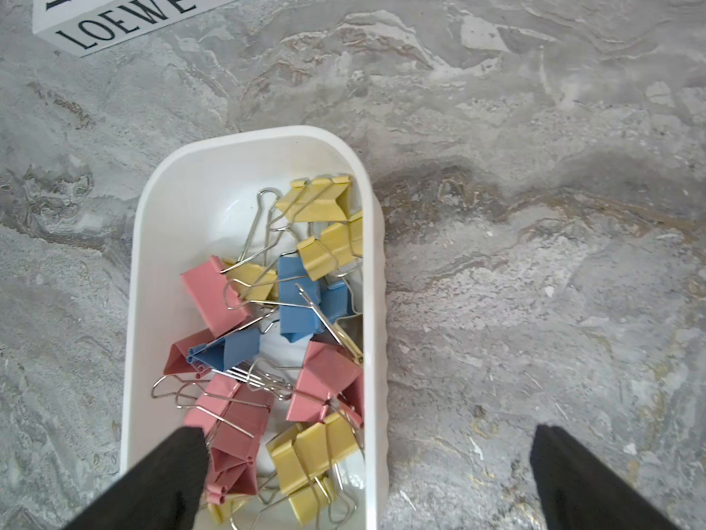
Told to pick the object farther left in the photo, which should the robot choose: the yellow clip located at (x=319, y=203) or the pink clip located at (x=212, y=292)? -> The pink clip.
If a zoomed-in crop is centered on the pink clip located at (x=212, y=292) and I want it on the yellow clip located at (x=319, y=203) instead, which way do I slide the crop, right or left? -> Right.
Moving your eyes downward from the top of the picture, which do you hit first: the yellow clip located at (x=319, y=203) or the pink clip located at (x=212, y=292)? -> The yellow clip.
